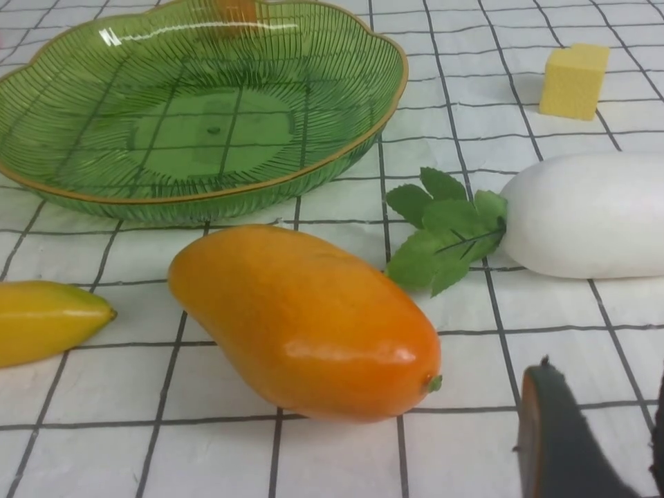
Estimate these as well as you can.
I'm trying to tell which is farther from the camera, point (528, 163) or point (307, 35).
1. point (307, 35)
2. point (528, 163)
1
